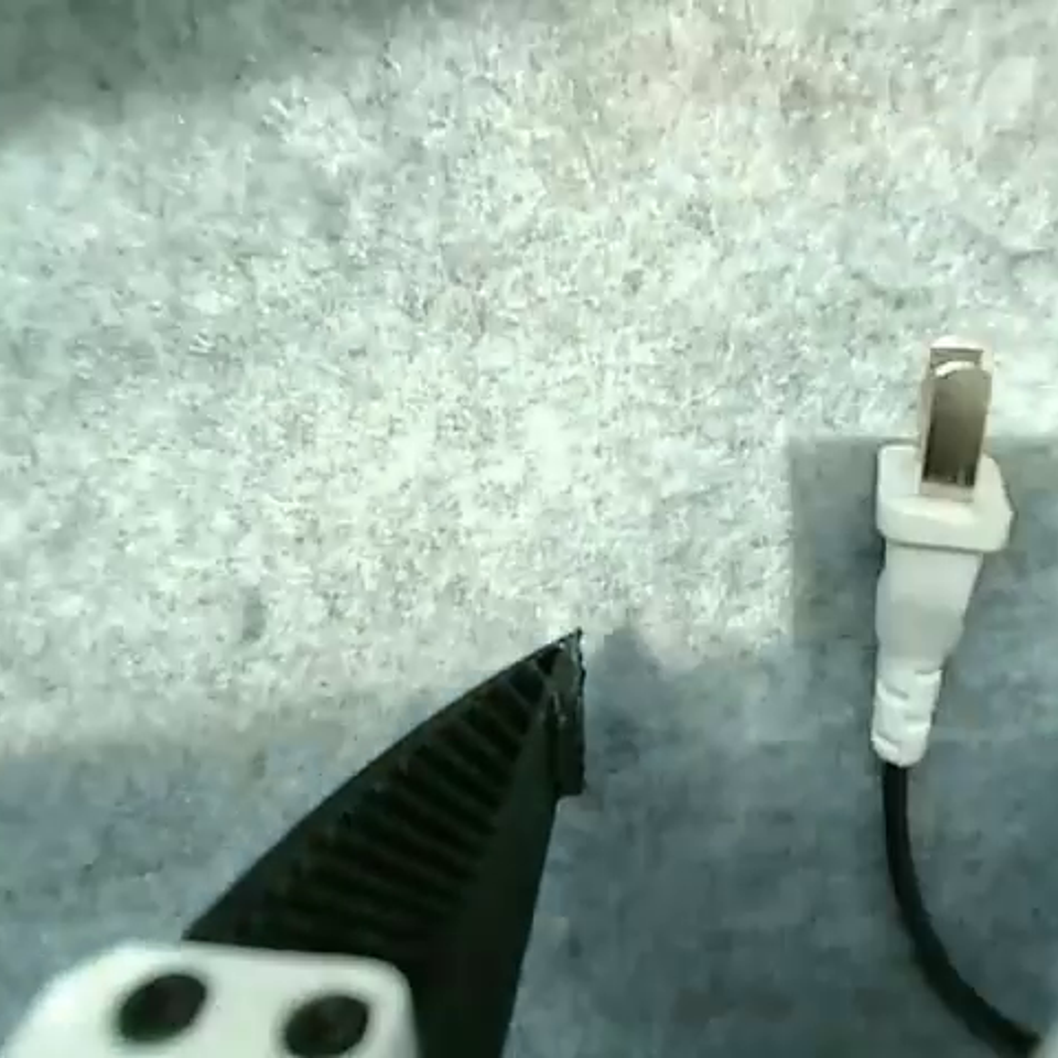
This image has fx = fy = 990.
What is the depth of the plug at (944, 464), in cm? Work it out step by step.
Real size ≈ 4.6 cm
Opposite edges: (939, 687), (947, 341)
Apparent size = sqrt((947 - 939)^2 + (687 - 341)^2) = 346 px
Depth = focal length * real size / apparent size = 990 * 4.6 / 346 = 13.2 cm
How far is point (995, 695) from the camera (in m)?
0.134
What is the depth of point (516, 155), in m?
0.115
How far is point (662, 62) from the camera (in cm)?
11.1
